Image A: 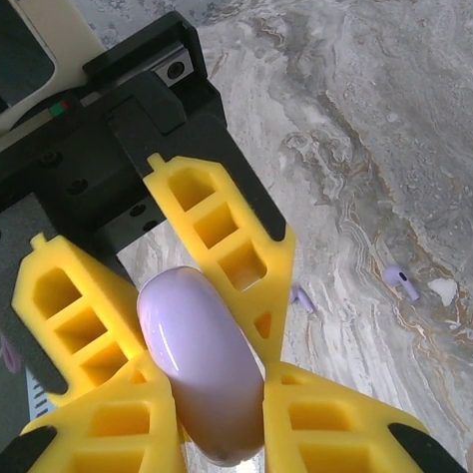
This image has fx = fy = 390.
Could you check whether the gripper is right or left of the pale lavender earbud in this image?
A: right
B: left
B
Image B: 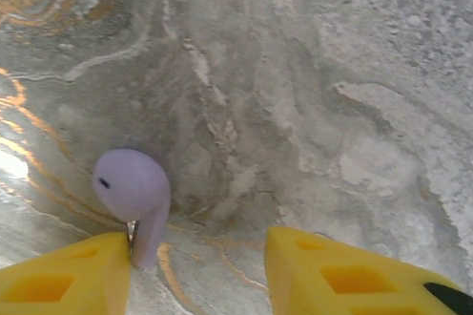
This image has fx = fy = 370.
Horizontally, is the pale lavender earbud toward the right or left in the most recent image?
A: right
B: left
B
